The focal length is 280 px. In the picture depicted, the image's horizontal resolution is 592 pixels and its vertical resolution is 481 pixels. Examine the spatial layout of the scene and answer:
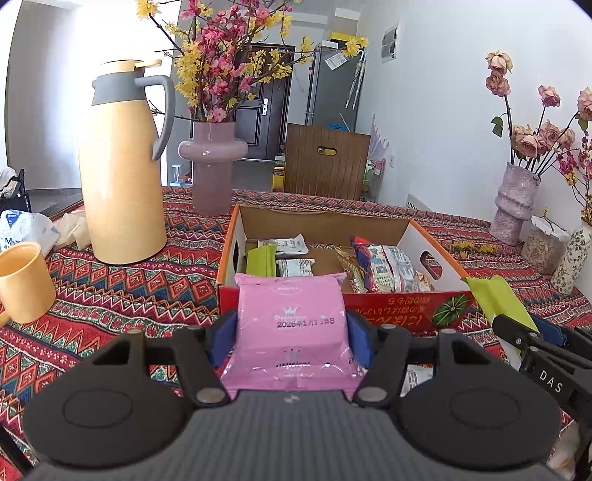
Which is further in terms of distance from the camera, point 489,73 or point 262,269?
point 489,73

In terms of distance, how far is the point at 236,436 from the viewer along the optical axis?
45mm

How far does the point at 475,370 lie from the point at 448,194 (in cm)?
141.9

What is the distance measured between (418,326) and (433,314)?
0.025 m

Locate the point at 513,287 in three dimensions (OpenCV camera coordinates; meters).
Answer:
(0.468, 0.087, 0.444)

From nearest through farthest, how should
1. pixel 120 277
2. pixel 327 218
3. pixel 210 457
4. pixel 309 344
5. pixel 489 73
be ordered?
pixel 210 457
pixel 309 344
pixel 120 277
pixel 327 218
pixel 489 73

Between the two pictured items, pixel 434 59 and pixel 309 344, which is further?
pixel 434 59

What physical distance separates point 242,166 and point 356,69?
2.322 m

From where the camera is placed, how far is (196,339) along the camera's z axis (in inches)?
3.62

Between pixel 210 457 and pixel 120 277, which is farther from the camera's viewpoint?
pixel 120 277

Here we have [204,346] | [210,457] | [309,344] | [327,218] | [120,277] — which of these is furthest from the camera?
[327,218]

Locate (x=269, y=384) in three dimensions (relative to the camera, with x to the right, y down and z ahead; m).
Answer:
(-0.010, 0.063, 0.115)

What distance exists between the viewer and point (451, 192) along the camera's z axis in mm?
1196

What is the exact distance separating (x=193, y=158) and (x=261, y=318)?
0.468 meters

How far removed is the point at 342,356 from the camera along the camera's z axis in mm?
125

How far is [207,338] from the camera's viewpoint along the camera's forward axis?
99 mm

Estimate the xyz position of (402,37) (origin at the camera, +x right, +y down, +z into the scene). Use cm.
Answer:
(86.2, -164.3, 158.0)

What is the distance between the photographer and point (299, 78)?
13.081 ft

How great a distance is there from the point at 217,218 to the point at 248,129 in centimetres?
443.3

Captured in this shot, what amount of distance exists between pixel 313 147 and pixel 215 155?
817 millimetres

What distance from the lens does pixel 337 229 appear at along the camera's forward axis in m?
0.491

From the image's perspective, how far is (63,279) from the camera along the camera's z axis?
31.9 cm

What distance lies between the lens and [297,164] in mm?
1255
